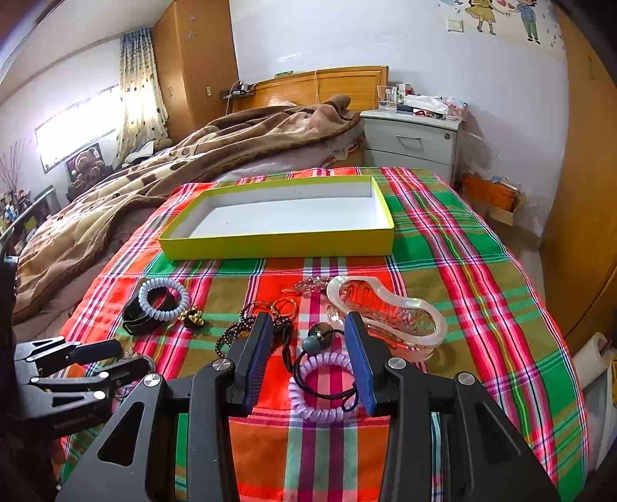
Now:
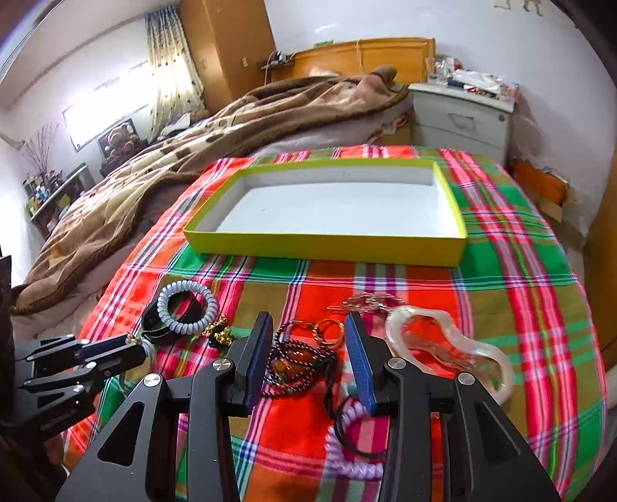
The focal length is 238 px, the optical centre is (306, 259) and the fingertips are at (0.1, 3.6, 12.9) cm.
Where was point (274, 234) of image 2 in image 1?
[238, 236]
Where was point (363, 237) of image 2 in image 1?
[310, 234]
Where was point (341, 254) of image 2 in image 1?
[292, 250]
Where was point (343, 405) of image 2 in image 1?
[300, 359]
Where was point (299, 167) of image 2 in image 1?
[257, 187]
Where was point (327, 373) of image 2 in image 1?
[284, 336]
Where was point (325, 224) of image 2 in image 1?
[279, 228]
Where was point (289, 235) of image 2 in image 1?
[250, 236]
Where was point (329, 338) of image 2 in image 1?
[285, 312]
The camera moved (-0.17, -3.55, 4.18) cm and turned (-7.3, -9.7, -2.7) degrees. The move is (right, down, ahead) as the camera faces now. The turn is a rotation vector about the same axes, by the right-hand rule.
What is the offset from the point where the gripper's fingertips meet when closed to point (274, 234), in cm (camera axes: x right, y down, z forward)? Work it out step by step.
Same point in image 1: (238, 236)
Lens distortion: small
Without the rotation = (238, 236) rotated by (7.3, 9.7, 2.7) degrees = (281, 204)
Shift in y = 204 - 234 = -30 px
Pixels from centre = 204 - 259 = -55 px
Depth = (focal length · move down - pixels from centre · move ahead) / shift = (238 · (-3.55) - (-55) · 4.18) / (-30) = (-844.9 - (-229.9)) / (-30) = -615 / (-30) = 20.5 cm
Right of the camera = (x - centre x) · depth / focal length = (274 - 306) · 20.5 / 238 = -2.8 cm
Down from the camera = (y - centre y) · depth / focal length = (234 - 259) · 20.5 / 238 = -2.2 cm
Offset = (right, down, depth) - fingertips = (-2.8, -2.2, 20.5) - (0.1, 3.6, 12.9) = (-2.9, -5.8, 7.6) cm
Between the fingers? no
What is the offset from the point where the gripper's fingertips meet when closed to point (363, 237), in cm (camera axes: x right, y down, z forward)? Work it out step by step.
Same point in image 1: (310, 234)
Lens distortion: small
Without the rotation = (310, 234) rotated by (7.3, 9.7, 2.7) degrees = (353, 203)
Shift in y = 203 - 237 = -34 px
Pixels from centre = 203 - 259 = -56 px
Depth = (focal length · move down - pixels from centre · move ahead) / shift = (238 · (-3.55) - (-56) · 4.18) / (-34) = (-844.9 - (-234.08)) / (-34) = -610.82 / (-34) = 18.0 cm
Right of the camera = (x - centre x) · depth / focal length = (363 - 306) · 18.0 / 238 = 4.3 cm
Down from the camera = (y - centre y) · depth / focal length = (237 - 259) · 18.0 / 238 = -1.7 cm
Offset = (right, down, depth) - fingertips = (4.3, -1.7, 18.0) - (0.1, 3.6, 12.9) = (4.2, -5.3, 5.1) cm
Between the fingers? no
